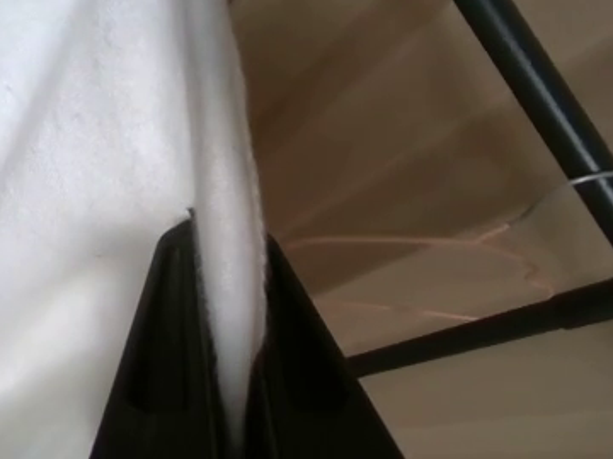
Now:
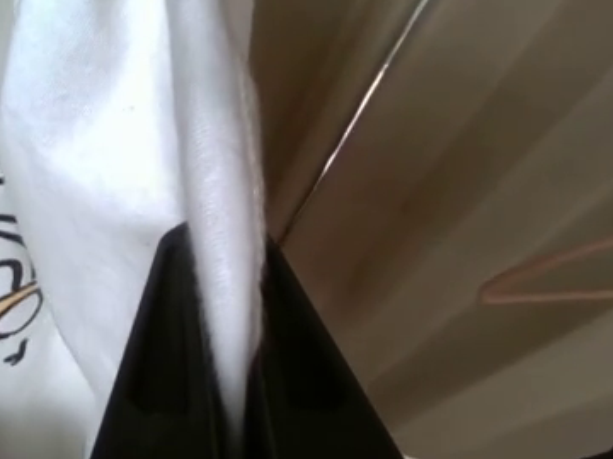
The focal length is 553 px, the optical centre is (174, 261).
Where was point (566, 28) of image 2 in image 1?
[309, 71]
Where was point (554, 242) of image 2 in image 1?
[281, 233]
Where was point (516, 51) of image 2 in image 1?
[278, 77]
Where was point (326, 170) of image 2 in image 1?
hidden
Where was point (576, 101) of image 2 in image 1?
[307, 129]
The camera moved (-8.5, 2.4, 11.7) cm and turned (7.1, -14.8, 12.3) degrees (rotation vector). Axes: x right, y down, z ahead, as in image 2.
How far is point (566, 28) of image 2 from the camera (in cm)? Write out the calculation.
Match in image 1: (309, 71)
Lens distortion: too large to triangulate
Depth by eye: about 51.3 cm
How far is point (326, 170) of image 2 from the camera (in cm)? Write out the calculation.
Match in image 1: hidden, so can't triangulate
Depth by eye: about 84.2 cm
